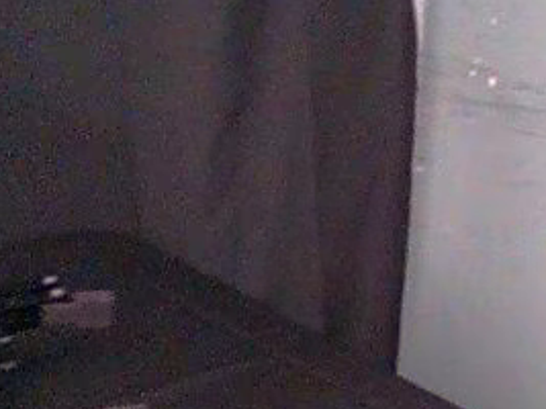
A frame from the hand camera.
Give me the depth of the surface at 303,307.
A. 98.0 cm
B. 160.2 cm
A.

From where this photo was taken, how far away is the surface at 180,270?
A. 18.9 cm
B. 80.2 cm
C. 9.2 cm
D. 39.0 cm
B.

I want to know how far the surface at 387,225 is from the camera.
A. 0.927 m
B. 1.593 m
A.

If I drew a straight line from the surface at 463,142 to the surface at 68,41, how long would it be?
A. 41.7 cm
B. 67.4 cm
A.

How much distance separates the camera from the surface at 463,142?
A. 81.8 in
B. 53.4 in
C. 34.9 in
C.

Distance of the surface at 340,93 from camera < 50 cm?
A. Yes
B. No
B.

